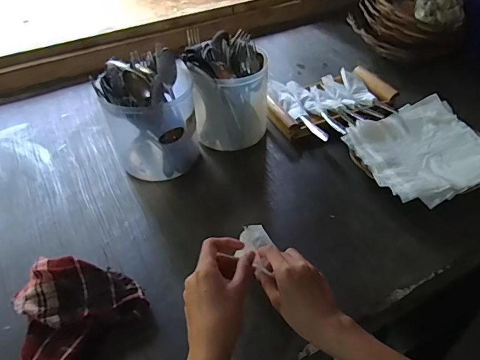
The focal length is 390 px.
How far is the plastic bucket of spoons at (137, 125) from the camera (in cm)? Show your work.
Edges: (115, 60), (162, 182)
True span ≈ 20.8 cm
Apparent span = √((162 - 115)² + (182 - 60)²) = 131 px
Distance from the camera = focal length · true span / apparent span = 390 · 20.8 / 131 = 61.9 cm
